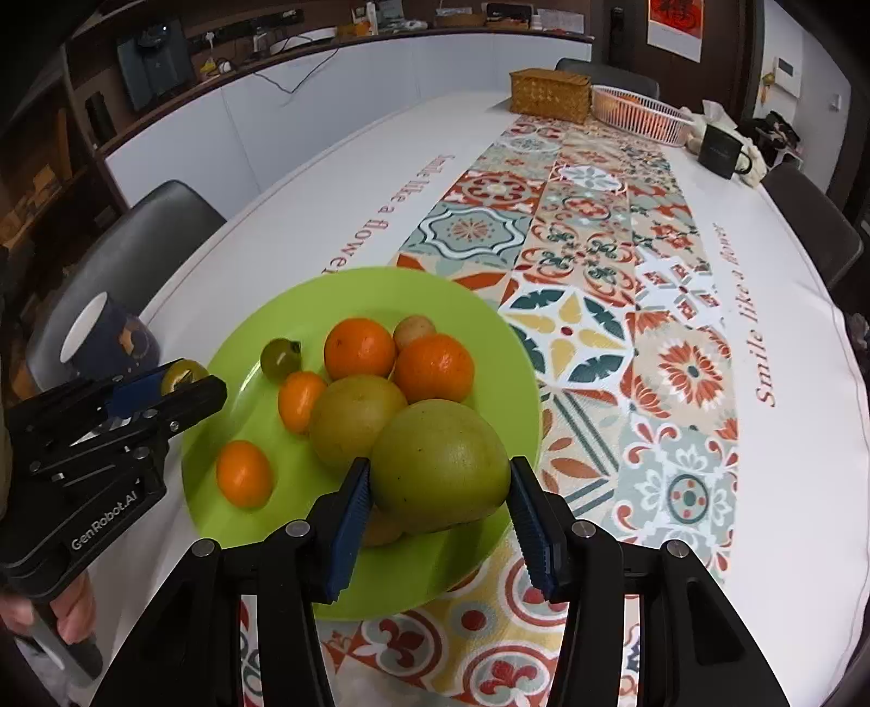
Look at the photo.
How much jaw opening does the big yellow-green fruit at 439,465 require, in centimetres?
The big yellow-green fruit at 439,465: about 4.3 cm.
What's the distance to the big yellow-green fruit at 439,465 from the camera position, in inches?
Estimated at 3.6 in.
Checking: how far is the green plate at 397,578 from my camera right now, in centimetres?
It's 12.6 cm away.
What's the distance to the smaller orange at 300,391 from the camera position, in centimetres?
Estimated at 16.3 cm.
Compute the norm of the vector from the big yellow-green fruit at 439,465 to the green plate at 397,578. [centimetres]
Estimated: 7.3 cm.
